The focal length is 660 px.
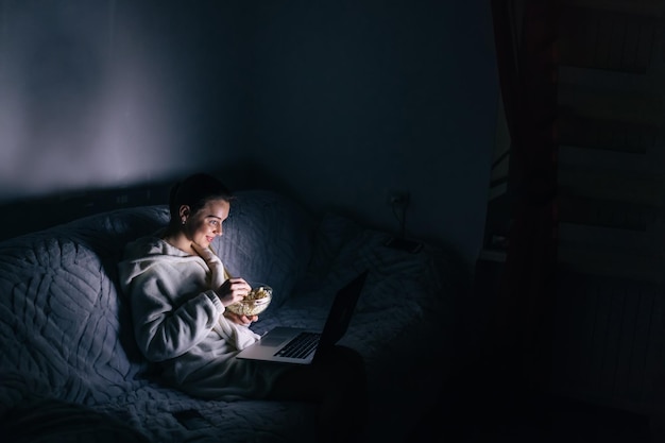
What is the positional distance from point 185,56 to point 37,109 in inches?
34.7

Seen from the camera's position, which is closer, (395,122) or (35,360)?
(35,360)

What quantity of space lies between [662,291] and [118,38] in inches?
97.6

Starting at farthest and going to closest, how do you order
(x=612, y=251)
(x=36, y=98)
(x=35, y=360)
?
(x=612, y=251) → (x=36, y=98) → (x=35, y=360)

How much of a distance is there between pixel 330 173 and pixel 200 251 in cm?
133

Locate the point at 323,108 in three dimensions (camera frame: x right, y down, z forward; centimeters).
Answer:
(-5, -58, 337)

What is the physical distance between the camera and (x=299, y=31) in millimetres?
3355

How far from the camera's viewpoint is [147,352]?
194cm

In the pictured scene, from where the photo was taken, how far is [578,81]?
9.54 ft

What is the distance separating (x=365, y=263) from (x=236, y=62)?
47.7 inches

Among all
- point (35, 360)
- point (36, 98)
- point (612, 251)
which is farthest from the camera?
point (612, 251)

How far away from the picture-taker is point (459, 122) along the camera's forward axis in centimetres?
313

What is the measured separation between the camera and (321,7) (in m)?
3.29

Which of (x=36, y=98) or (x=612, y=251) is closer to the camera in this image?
(x=36, y=98)

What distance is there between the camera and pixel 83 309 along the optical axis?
190cm

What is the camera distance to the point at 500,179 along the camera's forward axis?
3305mm

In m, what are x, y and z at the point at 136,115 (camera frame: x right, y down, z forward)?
(-0.79, -0.43, 2.65)

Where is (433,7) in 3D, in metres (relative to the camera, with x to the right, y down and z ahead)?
(0.48, -1.00, 3.09)

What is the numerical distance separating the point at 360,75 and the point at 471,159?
69 centimetres

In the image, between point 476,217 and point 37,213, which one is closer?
point 37,213

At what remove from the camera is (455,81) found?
10.2ft

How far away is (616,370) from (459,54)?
1.61 meters

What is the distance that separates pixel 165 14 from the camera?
2740mm
